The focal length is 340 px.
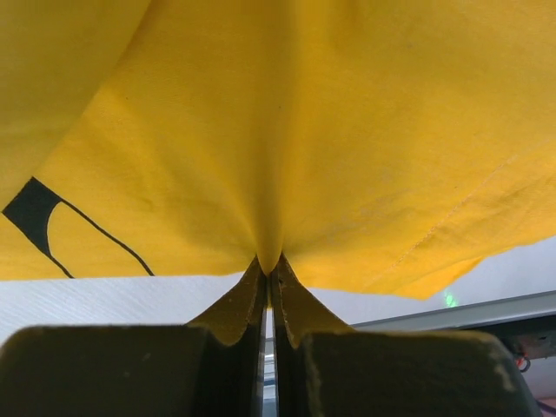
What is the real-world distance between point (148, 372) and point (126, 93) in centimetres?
7.8

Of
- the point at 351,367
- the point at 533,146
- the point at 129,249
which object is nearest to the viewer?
the point at 351,367

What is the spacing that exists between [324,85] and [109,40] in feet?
0.175

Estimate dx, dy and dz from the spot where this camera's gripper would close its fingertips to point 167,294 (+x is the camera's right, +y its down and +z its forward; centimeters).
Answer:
(-4.9, 1.9, 1.4)

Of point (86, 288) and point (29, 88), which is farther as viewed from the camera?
point (86, 288)

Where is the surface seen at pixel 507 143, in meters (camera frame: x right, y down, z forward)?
(0.075, -0.022, 0.110)

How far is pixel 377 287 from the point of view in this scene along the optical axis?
0.570ft

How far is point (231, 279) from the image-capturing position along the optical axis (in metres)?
0.156

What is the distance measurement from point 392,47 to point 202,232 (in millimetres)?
86

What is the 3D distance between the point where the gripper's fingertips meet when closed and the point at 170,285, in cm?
4.8

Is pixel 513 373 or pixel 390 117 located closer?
pixel 513 373

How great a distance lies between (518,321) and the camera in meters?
0.232

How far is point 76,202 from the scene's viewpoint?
113 millimetres

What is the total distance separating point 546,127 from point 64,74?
5.48 inches

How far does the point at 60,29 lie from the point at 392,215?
0.113m

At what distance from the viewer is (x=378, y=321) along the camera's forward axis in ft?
0.704

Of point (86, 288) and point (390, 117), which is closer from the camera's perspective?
point (390, 117)

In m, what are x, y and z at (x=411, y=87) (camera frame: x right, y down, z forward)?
(0.037, -0.034, 0.093)

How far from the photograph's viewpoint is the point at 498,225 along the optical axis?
13.8cm

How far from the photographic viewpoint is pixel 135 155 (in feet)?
0.336

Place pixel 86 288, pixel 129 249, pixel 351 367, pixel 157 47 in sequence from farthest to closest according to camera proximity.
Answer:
pixel 86 288, pixel 129 249, pixel 157 47, pixel 351 367

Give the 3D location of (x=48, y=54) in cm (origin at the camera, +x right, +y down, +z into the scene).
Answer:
(-5.4, -3.7, 8.0)

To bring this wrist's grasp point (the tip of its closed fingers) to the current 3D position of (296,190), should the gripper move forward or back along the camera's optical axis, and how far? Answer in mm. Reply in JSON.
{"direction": "back", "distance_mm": 32}

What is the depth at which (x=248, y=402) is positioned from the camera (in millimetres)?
60

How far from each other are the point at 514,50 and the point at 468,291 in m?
0.147

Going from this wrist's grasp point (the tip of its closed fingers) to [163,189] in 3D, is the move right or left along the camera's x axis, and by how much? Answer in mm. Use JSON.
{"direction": "left", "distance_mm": 34}

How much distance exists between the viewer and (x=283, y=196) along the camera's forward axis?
11.8cm
